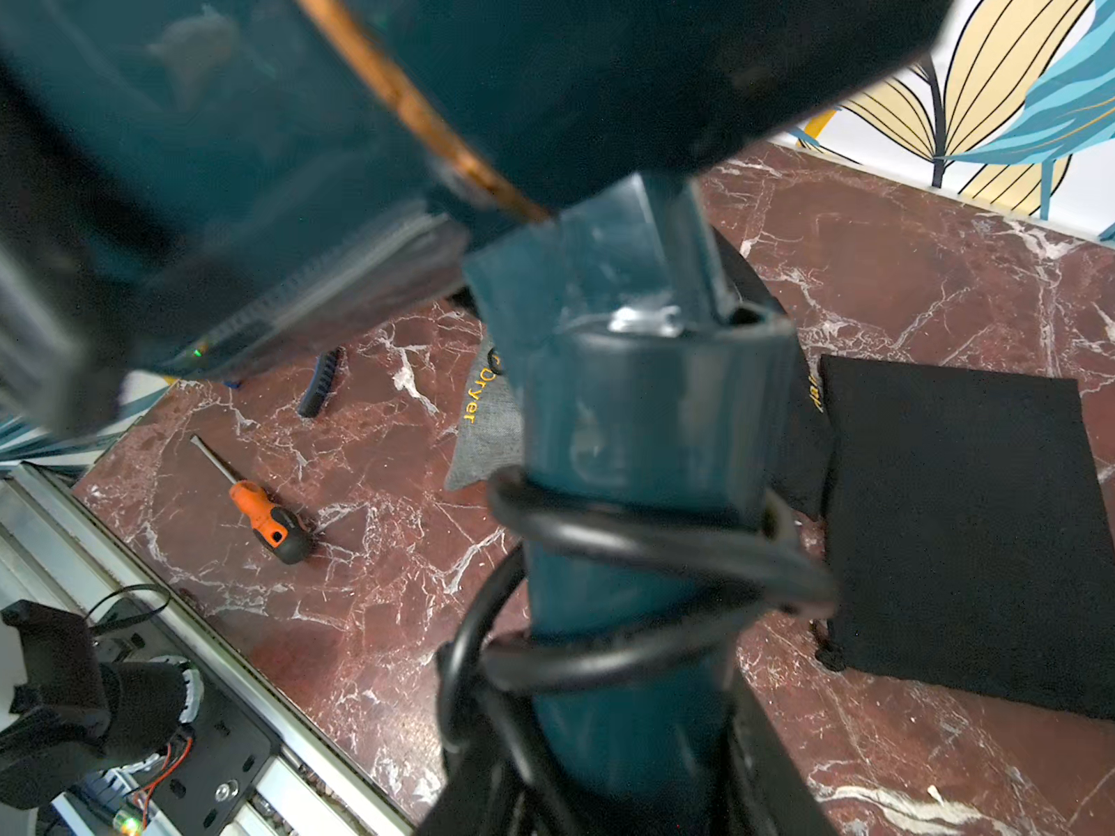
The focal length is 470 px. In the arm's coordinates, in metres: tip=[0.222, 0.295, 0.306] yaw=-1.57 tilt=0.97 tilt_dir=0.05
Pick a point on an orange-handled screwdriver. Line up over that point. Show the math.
Orange-handled screwdriver: at (277, 527)
Going straight down, the gripper lands at: (654, 687)
Offset right in the image ≈ -0.312 m
Offset up in the image ≈ 0.108 m
Image right, in the arm's axes = (cos(yaw), sin(yaw)) = (cos(-1.57), sin(-1.57)) = (0.001, -1.000)
Image up, in the arm's axes = (-sin(yaw), cos(yaw)) = (1.000, 0.001)
Move = offset right · image right + offset up · image up = -0.312 · (0.001, -1.000) + 0.108 · (1.000, 0.001) = (0.108, 0.312) m
Target = tip + move = (0.222, 0.295) + (0.108, 0.312) = (0.330, 0.607) m
Distance to move = √(0.108² + 0.312²) = 0.330 m
Lined up before the move (within 0.02 m)? 0.330 ≥ 0.02, so no
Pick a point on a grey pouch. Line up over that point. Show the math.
Grey pouch: at (490, 428)
Going straight down, the gripper lands at: (654, 687)
Offset right in the image ≈ -0.122 m
Offset up in the image ≈ 0.166 m
Image right, in the arm's axes = (cos(yaw), sin(yaw)) = (cos(-1.57), sin(-1.57)) = (0.001, -1.000)
Image up, in the arm's axes = (-sin(yaw), cos(yaw)) = (1.000, 0.001)
Move = offset right · image right + offset up · image up = -0.122 · (0.001, -1.000) + 0.166 · (1.000, 0.001) = (0.166, 0.122) m
Target = tip + move = (0.222, 0.295) + (0.166, 0.122) = (0.388, 0.417) m
Distance to move = √(0.166² + 0.122²) = 0.206 m
Lined up before the move (within 0.02 m)? 0.206 ≥ 0.02, so no
